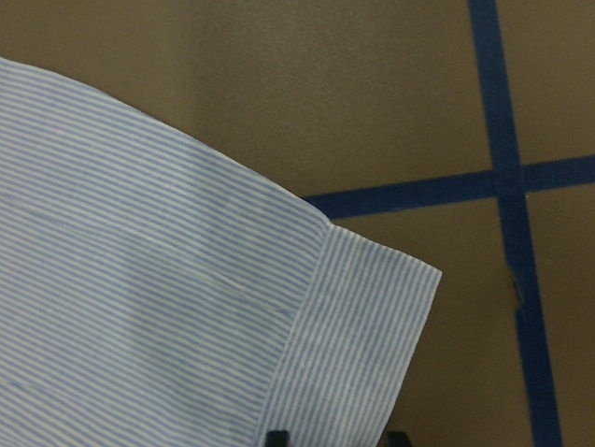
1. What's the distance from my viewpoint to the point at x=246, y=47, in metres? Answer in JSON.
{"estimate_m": 0.165}
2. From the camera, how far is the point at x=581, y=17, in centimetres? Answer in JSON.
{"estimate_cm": 15.7}
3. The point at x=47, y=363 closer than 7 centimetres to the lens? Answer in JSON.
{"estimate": false}
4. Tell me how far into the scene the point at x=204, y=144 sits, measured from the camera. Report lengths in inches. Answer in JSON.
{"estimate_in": 6.5}
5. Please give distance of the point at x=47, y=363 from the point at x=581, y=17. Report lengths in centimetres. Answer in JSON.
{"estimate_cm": 23.6}
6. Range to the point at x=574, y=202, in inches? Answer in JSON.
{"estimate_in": 6.1}
